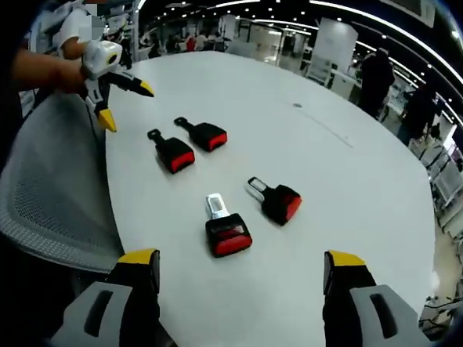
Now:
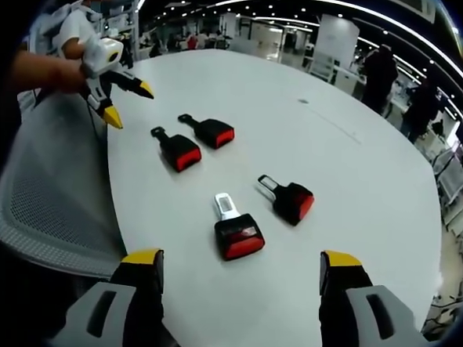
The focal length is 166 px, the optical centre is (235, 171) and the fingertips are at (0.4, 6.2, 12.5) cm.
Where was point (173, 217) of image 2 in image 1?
[167, 216]
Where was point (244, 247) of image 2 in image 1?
[232, 245]
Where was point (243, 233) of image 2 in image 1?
[231, 232]
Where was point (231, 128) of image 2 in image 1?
[224, 131]
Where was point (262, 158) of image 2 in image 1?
[253, 160]
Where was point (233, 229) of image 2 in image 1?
[222, 228]
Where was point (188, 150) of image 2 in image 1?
[182, 153]
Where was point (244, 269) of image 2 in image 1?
[234, 267]
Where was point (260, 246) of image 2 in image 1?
[248, 244]
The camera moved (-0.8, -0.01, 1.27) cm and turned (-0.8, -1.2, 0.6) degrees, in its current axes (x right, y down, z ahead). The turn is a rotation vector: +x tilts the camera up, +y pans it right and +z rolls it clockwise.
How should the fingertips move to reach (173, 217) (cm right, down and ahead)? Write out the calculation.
Same point in image 1: (167, 216)
Lens distortion: small
Corrected for the turn = (167, 216) rotated by (0.8, 1.2, -0.6) degrees = (172, 214)
Parallax in y = 214 - 217 = -3 px, too small to triangulate
Depth by eye ≈ 21.3 cm
Right of the camera ≈ -8.6 cm
Down from the camera ≈ 6.3 cm
Offset = (right, down, depth) - fingertips = (-8.6, 6.3, 21.3) - (0.4, 6.2, 12.5) = (-9.0, 0.1, 8.8) cm
Would closing now pinch that exact spot? no
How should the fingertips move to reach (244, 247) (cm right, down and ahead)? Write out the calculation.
Same point in image 1: (232, 245)
Lens distortion: small
Corrected for the turn = (232, 245) rotated by (0.8, 1.2, -0.6) degrees = (236, 242)
Parallax in x = 236 - 244 = -8 px, too small to triangulate
Depth by eye ≈ 17.3 cm
Right of the camera ≈ 0.9 cm
Down from the camera ≈ 8.6 cm
Offset = (right, down, depth) - fingertips = (0.9, 8.6, 17.3) - (0.4, 6.2, 12.5) = (0.5, 2.4, 4.8) cm
Would closing now pinch that exact spot? no
